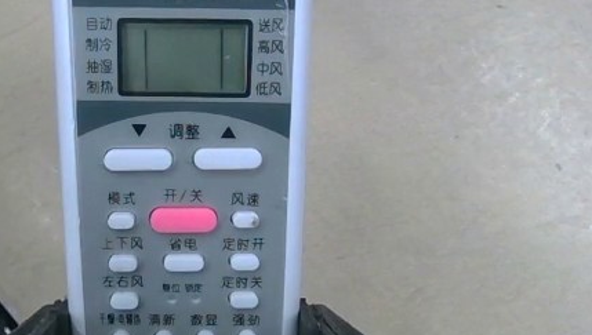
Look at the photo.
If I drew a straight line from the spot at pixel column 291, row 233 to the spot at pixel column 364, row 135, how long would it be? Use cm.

14.5cm.

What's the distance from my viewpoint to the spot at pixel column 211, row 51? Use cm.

12.1cm.

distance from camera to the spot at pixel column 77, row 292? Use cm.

12.5cm.

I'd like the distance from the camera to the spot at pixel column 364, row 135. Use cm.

27.0cm.

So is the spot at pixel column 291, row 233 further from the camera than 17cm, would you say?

Nope.

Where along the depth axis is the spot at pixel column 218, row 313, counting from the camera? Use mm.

131mm.

